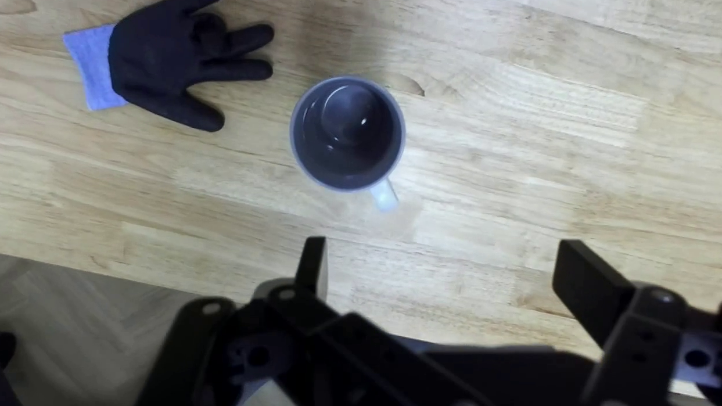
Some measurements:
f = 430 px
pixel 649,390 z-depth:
74 mm.
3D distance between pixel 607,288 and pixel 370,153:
286 mm.
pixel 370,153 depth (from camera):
396 mm.
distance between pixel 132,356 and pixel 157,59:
1251 mm.
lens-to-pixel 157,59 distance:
395 mm.
